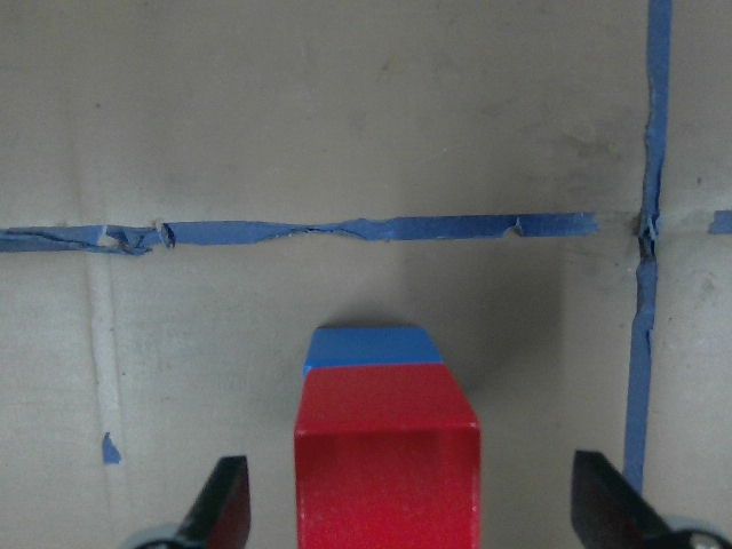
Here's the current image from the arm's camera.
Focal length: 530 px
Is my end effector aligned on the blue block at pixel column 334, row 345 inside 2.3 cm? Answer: no
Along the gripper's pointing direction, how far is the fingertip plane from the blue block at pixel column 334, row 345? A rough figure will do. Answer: The axial distance from the jaws to the blue block at pixel column 334, row 345 is 5 cm.
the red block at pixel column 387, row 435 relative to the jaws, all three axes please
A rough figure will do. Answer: For the tool tip to get to the red block at pixel column 387, row 435, move it 1 cm left, 2 cm up and 2 cm back.
